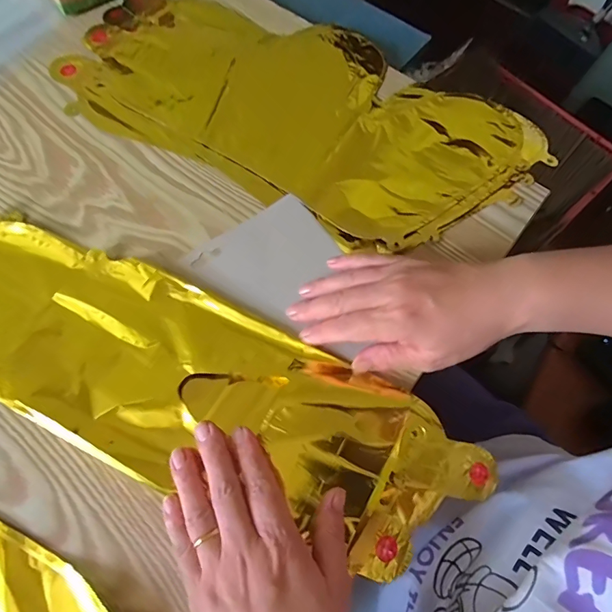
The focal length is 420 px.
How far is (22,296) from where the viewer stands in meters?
0.34

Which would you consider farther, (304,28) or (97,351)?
(304,28)

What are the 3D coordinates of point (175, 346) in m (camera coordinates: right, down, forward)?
(-0.097, 0.031, 0.319)

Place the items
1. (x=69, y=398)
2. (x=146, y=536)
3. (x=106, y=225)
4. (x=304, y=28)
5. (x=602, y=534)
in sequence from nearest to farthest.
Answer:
(x=602, y=534) < (x=146, y=536) < (x=69, y=398) < (x=106, y=225) < (x=304, y=28)

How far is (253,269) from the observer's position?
1.168 feet

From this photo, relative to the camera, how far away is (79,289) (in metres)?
0.34

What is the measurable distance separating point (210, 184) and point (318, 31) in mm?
236

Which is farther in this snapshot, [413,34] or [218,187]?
[413,34]

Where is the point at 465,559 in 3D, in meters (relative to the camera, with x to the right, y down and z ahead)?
(0.122, 0.194, 0.305)

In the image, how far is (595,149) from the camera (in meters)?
0.80

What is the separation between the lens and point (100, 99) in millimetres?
439

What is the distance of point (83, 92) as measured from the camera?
0.44 metres

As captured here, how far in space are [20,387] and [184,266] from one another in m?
0.14

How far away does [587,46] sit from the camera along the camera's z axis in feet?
5.31

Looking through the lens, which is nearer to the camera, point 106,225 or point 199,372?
point 199,372

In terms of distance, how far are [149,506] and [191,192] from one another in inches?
10.26

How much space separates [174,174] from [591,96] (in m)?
1.75

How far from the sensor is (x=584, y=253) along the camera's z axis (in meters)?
0.29

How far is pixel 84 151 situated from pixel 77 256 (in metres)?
0.12

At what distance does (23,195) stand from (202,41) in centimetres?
24.2

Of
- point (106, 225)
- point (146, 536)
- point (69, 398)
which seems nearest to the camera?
point (146, 536)

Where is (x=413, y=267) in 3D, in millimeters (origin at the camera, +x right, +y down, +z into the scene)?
(75, -26, 293)

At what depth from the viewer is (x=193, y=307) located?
0.33 m
